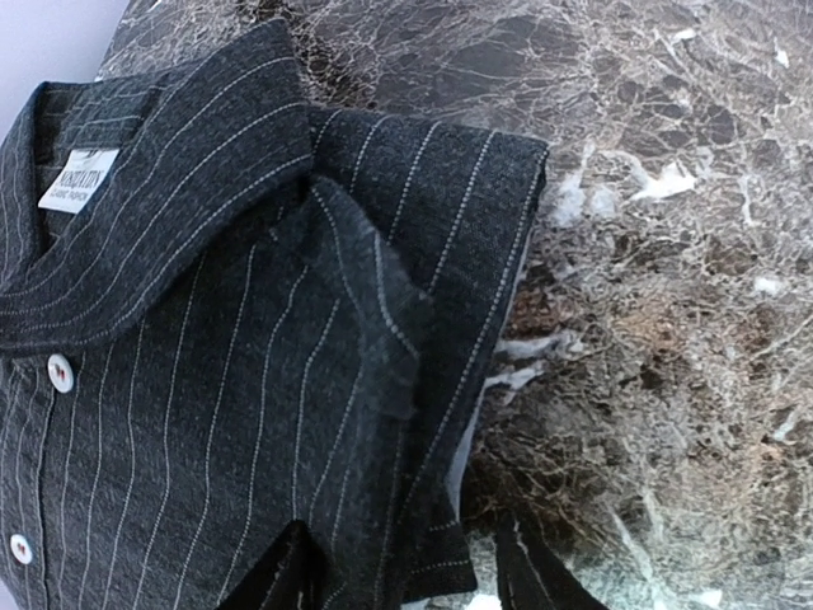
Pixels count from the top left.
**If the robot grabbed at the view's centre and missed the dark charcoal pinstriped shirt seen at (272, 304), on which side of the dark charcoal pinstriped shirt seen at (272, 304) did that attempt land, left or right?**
right

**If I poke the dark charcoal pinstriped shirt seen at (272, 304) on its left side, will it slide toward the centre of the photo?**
yes

